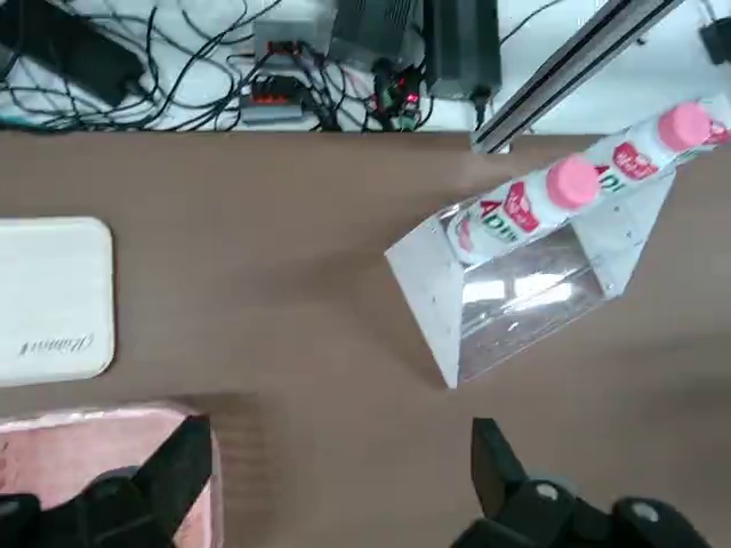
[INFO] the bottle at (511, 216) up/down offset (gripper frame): 7.7cm up.
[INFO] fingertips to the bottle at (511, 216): 30.5cm.
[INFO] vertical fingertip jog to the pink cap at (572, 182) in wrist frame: 10.3cm up.
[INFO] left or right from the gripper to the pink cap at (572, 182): Right.
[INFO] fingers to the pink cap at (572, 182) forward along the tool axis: 21.0cm.
